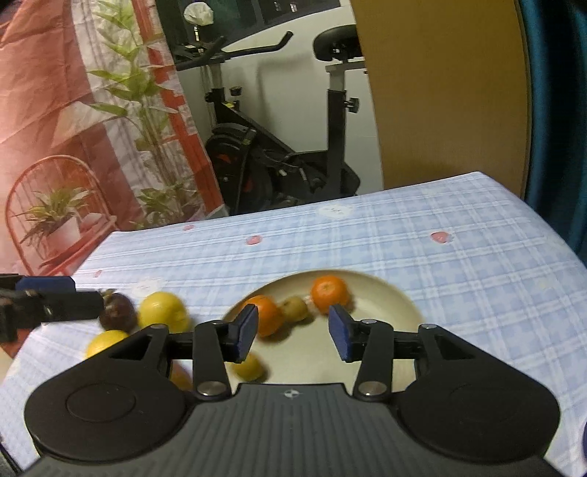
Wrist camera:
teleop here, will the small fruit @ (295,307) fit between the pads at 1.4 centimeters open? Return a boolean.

False

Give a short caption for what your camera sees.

Gripper over fruit on a checked tablecloth

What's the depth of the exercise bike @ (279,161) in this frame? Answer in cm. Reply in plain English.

The exercise bike @ (279,161) is at a depth of 85.9 centimeters.

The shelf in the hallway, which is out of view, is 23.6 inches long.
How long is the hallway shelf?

The hallway shelf is 23.6 inches long.

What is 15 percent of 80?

15 percent of 80 is 12.

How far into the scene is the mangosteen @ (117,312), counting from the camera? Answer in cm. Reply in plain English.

The scene depth at the mangosteen @ (117,312) is 27.9 centimeters.

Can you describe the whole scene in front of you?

A table with a light checked cloth holds a round, pale plate with orange and yellowish-green fruit, and more fruit lies to its left. My black gripper fingers are in the foreground. Behind the table are an exercise bike, some plants and a reddish patterned curtain, with a brown panel and a dark teal curtain to the right.

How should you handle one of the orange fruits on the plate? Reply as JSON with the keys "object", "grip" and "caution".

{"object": "orange fruit", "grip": "close both fingers gently around its sides", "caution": "avoid squeezing hard, as it may bruise or roll away"}

